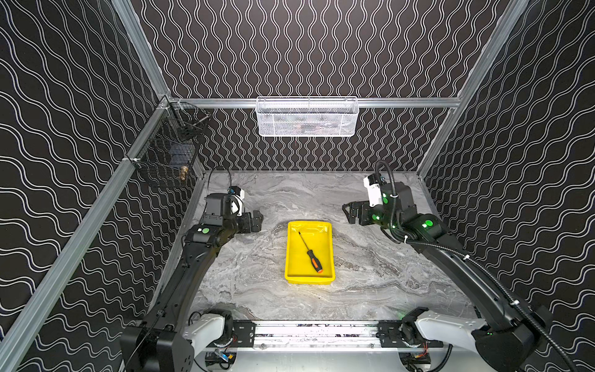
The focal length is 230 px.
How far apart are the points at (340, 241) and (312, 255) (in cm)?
14.1
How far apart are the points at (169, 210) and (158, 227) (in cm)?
8.8
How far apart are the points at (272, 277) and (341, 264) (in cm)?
27.5
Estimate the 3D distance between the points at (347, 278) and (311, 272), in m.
0.138
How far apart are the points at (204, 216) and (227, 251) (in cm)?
40.2
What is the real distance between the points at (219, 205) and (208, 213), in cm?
3.7
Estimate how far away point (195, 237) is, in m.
0.533
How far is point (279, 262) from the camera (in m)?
0.920
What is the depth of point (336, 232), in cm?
100.5
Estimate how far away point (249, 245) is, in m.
0.967
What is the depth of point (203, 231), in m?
0.545
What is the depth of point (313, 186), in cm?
117.0
